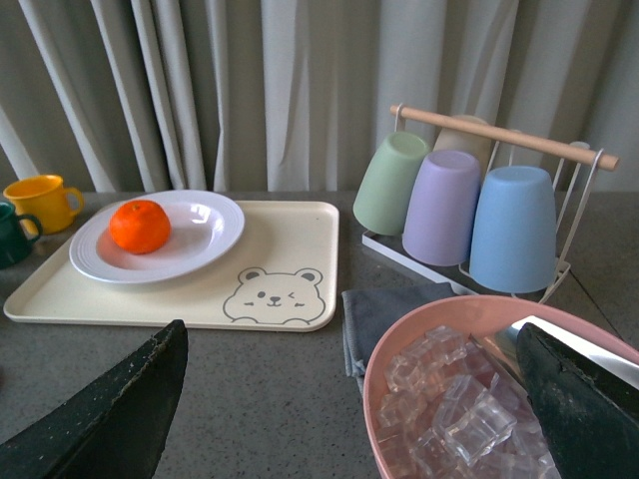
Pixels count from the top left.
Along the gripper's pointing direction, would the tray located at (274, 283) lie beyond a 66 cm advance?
No.

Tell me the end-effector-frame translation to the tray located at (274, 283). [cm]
Left: 6.4 cm, then down: 21.3 cm, then forward: 31.6 cm.

